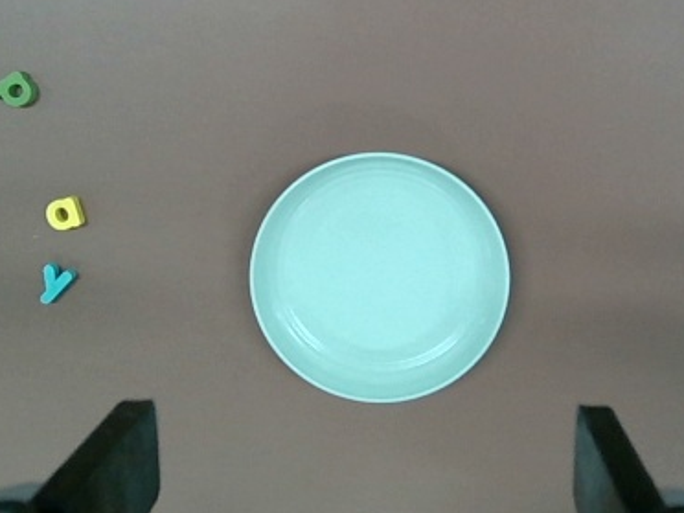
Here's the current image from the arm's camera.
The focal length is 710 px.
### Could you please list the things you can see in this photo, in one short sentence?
There is a light turquoise plate, three small colourful letters and two dark gripper fingers on a brownish-grey surface.

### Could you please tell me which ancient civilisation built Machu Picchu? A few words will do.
The Inca civilisation

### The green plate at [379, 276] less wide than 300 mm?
Yes.

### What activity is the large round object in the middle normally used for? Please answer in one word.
Eating

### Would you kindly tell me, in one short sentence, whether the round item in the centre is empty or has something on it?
It is empty, with nothing resting on it.

